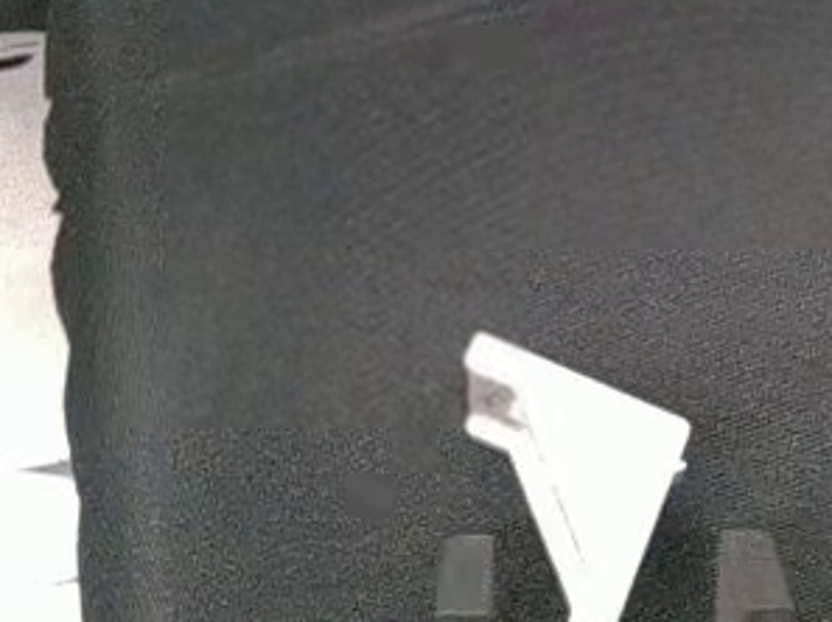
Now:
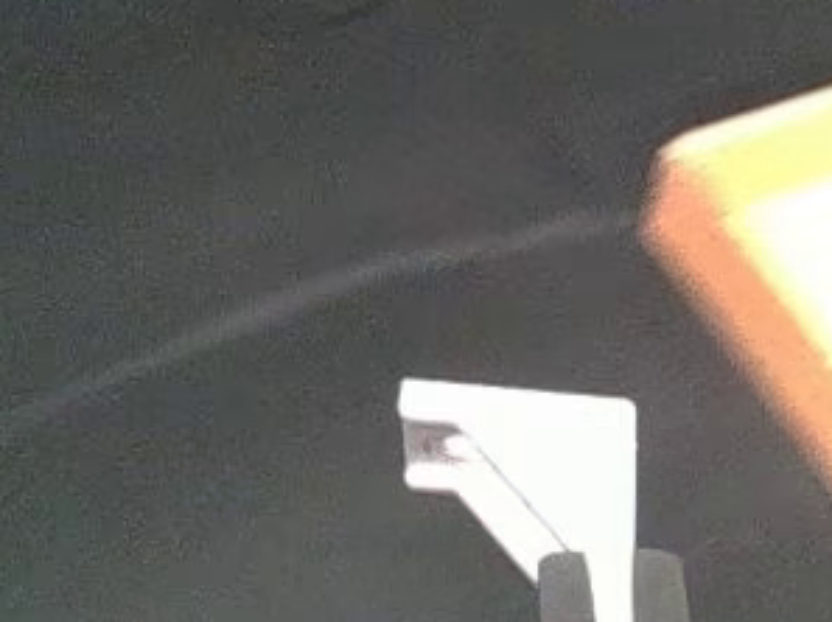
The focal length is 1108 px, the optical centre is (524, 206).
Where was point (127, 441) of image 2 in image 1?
[475, 75]
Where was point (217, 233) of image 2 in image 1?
out of view
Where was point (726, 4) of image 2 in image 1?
out of view
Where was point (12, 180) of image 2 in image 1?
out of view
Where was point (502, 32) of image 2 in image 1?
out of view
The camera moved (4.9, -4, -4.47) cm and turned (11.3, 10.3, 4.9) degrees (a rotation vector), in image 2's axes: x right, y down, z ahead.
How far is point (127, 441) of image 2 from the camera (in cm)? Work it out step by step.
Same point in image 1: (475, 75)
Lens distortion: small
With the camera's turn undone = (475, 75) rotated by (-11.3, -10.3, -4.9) degrees = (270, 308)
Shift in x = 270 - 127 = 143 px
Pixels from centre = 270 - 524 = -254 px
Depth = (focal length * move right - pixels from centre * move ahead) / shift = (1108 * 4.9 - (-254) * (-4.47)) / 143 = (5429.2 - 1135.38) / 143 = 4293.82 / 143 = 30.0 cm
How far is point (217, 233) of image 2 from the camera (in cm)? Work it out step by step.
Same point in image 1: out of view, so can't triangulate
Depth ~ 34.7 cm
